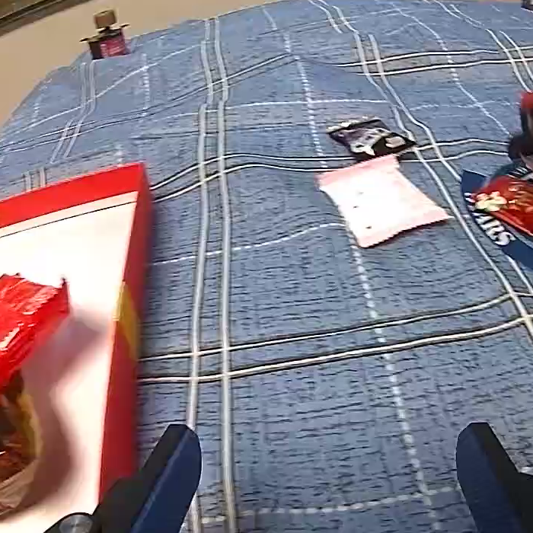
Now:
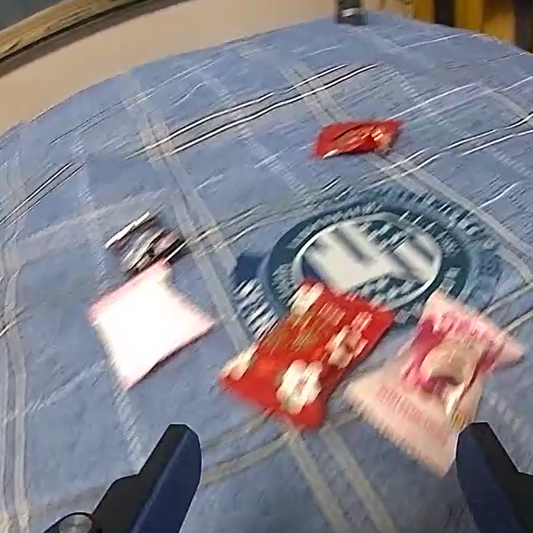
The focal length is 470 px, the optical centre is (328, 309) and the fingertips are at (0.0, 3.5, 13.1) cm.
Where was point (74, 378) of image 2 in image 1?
[297, 231]
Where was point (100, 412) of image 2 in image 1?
[327, 265]
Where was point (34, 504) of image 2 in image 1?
[239, 338]
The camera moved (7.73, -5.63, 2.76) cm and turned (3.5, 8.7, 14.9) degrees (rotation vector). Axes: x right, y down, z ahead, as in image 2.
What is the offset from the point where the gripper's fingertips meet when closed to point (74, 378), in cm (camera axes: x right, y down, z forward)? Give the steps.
In image 1: (297, 231)
Lens distortion: too large to triangulate
Depth by eye ≈ 23.7 cm
Right of the camera ≈ -14.4 cm
Down from the camera ≈ 3.9 cm
Offset = (right, down, depth) - fingertips = (-14.4, 3.9, 23.7) - (0.0, 3.5, 13.1) = (-14.4, 0.4, 10.6) cm
Is that point where the fingertips would close? no
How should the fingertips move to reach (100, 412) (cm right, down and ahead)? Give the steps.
In image 1: (327, 265)
Lens distortion: too large to triangulate
Depth by eye ≈ 21.9 cm
Right of the camera ≈ -11.8 cm
Down from the camera ≈ 5.4 cm
Offset = (right, down, depth) - fingertips = (-11.8, 5.4, 21.9) - (0.0, 3.5, 13.1) = (-11.8, 1.9, 8.8) cm
Is that point where the fingertips would close? no
